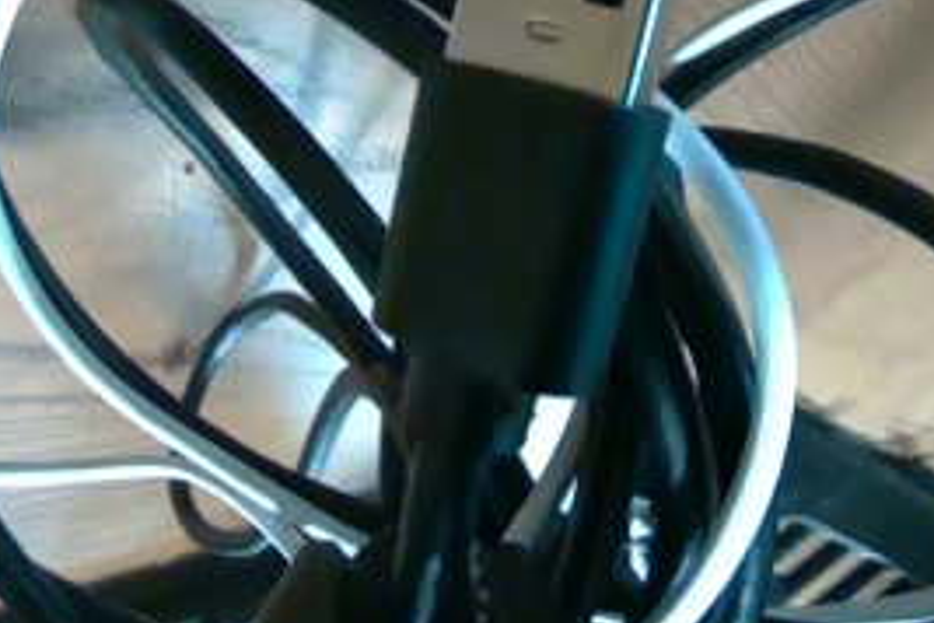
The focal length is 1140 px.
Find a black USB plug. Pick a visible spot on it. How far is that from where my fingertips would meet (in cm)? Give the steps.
Where the fingertips would meet: at (405, 607), depth ≈ 9.5 cm
Black USB plug: at (536, 134), depth ≈ 8.9 cm
Forward = object depth − fingertip depth = 8.9 − 9.5 = -0.6 cm
Right of the fingertips ≈ 1.0 cm
Down from the fingertips ≈ -3.9 cm
Total distance = √(forward² + right² + down²) = √((-0.6)² + 1.0² + (-3.9)²) = 4.1 cm
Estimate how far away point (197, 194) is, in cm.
19.3
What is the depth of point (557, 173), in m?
0.09
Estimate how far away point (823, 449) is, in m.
0.13
